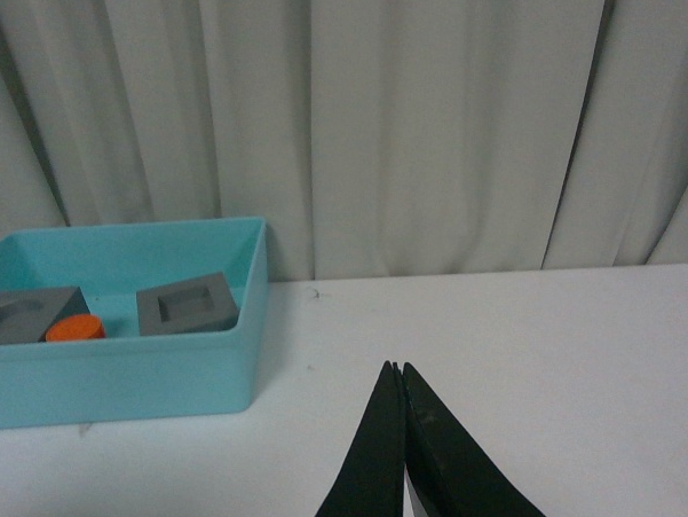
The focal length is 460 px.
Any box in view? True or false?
True
